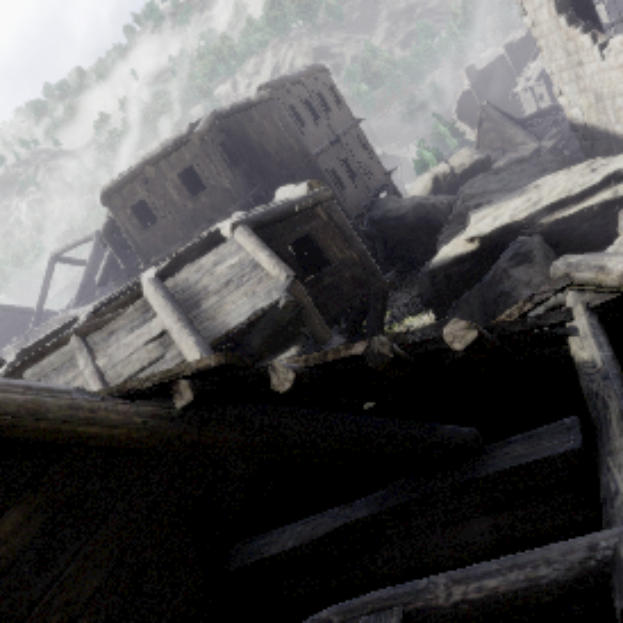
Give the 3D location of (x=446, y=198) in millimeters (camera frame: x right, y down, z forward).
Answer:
(5549, -4286, 30016)

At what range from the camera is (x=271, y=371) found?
5.64 m

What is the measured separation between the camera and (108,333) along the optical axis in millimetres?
17043

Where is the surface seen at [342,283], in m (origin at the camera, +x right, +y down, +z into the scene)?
(0.84, -0.58, 18.70)

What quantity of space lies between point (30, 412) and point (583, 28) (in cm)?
2243

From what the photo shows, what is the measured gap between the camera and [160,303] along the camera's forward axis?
16.5m

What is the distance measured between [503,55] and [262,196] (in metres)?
63.7

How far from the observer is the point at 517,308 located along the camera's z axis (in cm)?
593

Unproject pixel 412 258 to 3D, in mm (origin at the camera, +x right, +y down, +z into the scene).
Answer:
(4398, -2034, 31387)

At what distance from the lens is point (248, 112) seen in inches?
1109

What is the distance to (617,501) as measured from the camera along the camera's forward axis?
4.90 meters

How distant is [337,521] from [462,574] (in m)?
2.09

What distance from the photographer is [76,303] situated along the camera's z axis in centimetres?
4068

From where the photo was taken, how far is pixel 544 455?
6045 millimetres

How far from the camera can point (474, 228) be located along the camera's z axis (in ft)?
70.5
